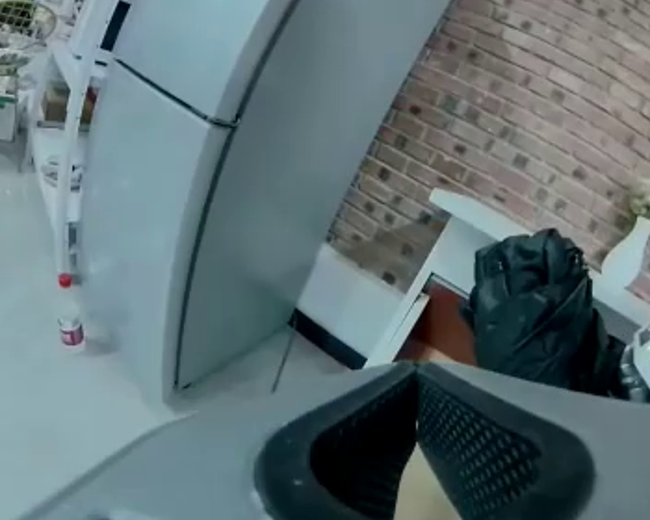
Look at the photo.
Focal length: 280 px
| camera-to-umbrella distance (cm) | no umbrella in this image |
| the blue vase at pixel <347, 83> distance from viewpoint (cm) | not in frame |
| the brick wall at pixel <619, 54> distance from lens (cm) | 39.3 |
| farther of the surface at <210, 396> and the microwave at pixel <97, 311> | not in frame |
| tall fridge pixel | <266, 34> |
